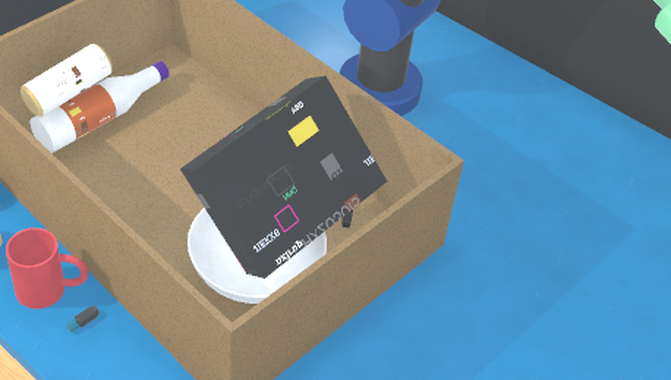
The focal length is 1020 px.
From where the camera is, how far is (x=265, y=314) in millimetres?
1150

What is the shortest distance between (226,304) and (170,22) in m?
0.55

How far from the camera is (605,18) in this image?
5.215ft

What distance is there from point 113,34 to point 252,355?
0.64 m

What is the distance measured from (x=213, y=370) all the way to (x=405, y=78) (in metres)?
0.62

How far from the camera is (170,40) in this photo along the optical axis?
1.69 meters

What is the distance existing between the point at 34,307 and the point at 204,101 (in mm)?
454

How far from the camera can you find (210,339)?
3.823ft

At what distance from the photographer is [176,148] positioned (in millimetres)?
1527

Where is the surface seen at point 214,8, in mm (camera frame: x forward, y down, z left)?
(1548, -280, 186)

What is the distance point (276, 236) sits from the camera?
1.29m

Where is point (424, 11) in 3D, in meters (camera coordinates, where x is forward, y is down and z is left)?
(1.510, -0.265, -0.131)

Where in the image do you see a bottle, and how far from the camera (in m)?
(94,107), 1.499 m

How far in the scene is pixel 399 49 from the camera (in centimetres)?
154.5

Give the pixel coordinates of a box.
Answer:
(284,176)

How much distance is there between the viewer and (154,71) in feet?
5.18
